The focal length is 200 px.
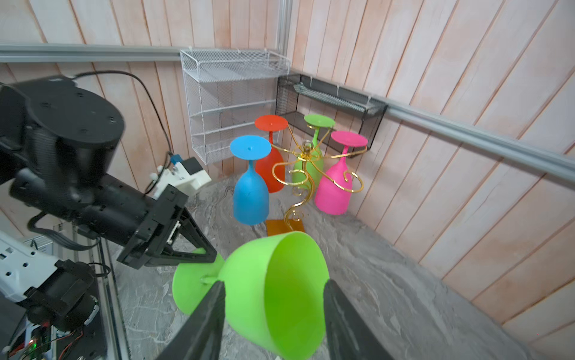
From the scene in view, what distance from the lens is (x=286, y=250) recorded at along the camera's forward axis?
0.19m

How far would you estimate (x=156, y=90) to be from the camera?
0.60 metres

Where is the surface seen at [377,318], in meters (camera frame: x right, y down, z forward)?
(0.251, 0.319, 0.481)

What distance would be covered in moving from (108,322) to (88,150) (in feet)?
1.49

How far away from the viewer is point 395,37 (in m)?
0.53

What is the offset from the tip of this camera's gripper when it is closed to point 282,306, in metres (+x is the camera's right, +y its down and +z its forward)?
(0.009, 0.063, 0.094)

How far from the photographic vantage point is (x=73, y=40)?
1.493 feet

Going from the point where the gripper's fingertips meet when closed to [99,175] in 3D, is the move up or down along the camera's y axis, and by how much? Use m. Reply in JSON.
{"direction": "up", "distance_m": 0.052}

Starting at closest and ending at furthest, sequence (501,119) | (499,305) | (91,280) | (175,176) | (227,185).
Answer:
(175,176) < (91,280) < (501,119) < (499,305) < (227,185)

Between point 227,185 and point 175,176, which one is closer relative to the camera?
point 175,176

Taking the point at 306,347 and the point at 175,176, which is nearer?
the point at 306,347

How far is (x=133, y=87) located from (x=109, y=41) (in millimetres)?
105

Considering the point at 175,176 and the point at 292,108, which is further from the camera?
the point at 292,108

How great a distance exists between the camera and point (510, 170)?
43.7cm

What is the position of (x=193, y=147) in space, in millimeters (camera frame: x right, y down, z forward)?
(-292, -100, 738)

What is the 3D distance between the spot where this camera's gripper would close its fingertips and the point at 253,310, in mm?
55

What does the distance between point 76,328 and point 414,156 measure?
34.72 inches

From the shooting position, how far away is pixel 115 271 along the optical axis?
509mm

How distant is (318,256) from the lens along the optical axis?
18.5cm

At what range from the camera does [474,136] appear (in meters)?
0.43

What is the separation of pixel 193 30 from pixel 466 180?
2.734ft

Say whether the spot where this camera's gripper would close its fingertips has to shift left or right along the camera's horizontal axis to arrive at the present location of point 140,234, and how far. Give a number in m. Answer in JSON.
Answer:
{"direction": "left", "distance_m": 0.126}

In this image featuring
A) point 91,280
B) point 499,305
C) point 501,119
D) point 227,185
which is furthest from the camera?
point 227,185

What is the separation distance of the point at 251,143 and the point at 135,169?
519 millimetres

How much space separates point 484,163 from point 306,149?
429 millimetres

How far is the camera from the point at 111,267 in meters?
0.52

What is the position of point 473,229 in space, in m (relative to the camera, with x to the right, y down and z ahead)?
(0.512, 0.126, 0.512)
